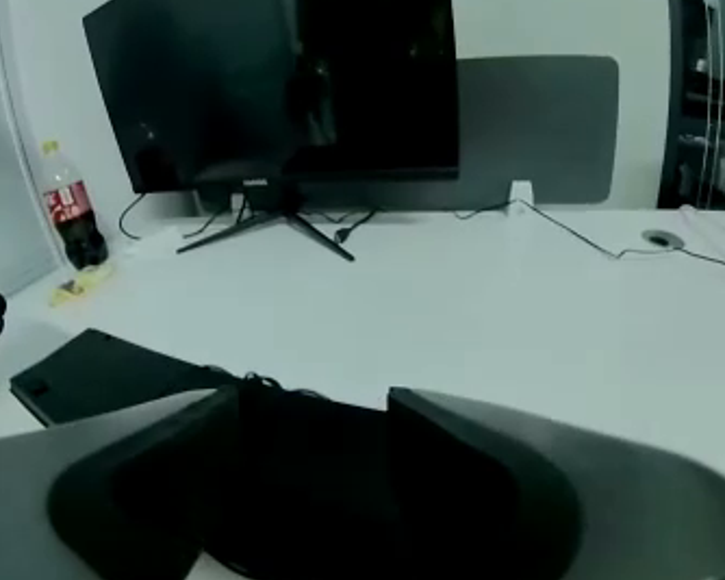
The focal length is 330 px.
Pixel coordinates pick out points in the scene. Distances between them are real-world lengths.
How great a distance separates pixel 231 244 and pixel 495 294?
0.436 m

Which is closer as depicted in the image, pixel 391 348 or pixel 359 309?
pixel 391 348

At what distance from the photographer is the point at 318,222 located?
603mm

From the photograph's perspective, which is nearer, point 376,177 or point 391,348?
point 391,348

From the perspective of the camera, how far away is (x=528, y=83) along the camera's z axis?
0.423 metres

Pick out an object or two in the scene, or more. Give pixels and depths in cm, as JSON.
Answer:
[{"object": "keyboard", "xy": [103, 374], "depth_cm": 25.6}]

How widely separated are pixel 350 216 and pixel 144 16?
1.662 feet

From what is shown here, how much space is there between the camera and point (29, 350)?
1.051 feet

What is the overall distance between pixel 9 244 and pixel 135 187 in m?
0.311

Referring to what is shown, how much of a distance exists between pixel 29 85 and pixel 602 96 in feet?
3.578

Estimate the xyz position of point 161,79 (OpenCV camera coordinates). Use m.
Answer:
(-0.324, -0.340, 0.407)

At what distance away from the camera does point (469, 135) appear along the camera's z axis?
48.9cm

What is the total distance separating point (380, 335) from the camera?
33.4 centimetres

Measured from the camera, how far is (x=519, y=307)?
347mm

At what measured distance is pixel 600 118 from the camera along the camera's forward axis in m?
0.429

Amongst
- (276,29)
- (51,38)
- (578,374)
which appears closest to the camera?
(578,374)

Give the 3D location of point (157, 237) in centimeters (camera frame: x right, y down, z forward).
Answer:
(-40.6, -9.5, 57.2)

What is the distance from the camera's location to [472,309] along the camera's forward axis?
0.354 m
